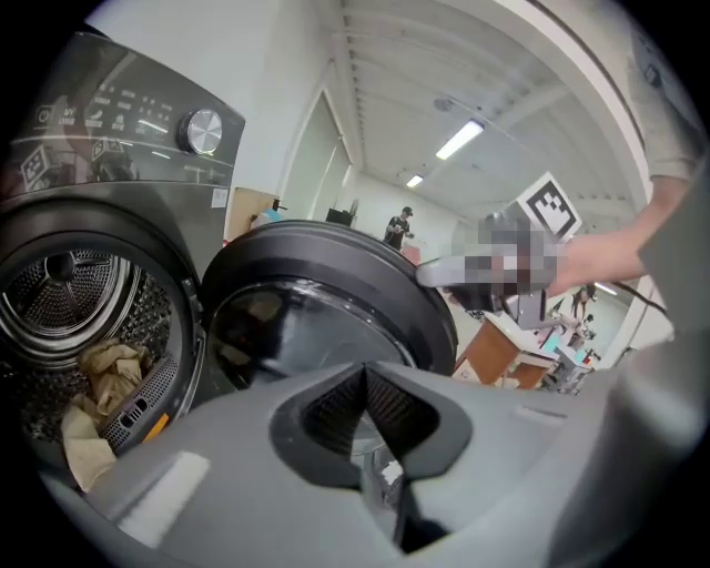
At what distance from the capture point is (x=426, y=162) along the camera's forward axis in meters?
3.120

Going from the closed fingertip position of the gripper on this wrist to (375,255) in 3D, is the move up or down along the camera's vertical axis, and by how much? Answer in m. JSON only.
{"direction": "up", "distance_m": 0.080}

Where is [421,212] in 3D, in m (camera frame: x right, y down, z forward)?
(1.919, -2.172, 4.741)

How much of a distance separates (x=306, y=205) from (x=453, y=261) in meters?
3.055

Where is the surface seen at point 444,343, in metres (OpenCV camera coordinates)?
(0.094, 0.066, 0.166)

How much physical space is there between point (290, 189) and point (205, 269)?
2141mm

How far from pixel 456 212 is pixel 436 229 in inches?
34.94

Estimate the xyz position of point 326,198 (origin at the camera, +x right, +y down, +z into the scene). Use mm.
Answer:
(-734, -1967, 3584)

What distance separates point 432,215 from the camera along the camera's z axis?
4704mm

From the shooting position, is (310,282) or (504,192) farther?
(504,192)

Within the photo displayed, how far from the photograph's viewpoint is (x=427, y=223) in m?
4.753

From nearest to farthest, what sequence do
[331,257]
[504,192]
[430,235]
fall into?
[331,257], [504,192], [430,235]

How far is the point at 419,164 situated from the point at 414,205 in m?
1.489

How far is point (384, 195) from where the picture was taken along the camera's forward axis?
4.813m

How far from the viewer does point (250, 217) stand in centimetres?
121.2

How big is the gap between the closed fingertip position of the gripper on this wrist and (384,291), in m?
0.070

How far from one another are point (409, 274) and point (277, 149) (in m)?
1.734

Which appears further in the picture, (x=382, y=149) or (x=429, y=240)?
(x=429, y=240)

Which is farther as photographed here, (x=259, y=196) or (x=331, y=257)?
(x=259, y=196)

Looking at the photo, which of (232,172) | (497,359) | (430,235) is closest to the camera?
(232,172)

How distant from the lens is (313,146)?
1951 mm

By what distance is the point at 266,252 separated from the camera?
156 millimetres

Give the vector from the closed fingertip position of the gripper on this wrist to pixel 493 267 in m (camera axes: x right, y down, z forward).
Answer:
(0.121, -0.068, 0.025)

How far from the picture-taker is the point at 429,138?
2278 millimetres

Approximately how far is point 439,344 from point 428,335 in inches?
0.74

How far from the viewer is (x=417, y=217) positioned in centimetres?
479.0

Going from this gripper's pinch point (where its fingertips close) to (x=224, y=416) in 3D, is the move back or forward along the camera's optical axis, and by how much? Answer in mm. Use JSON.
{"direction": "back", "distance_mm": 70}
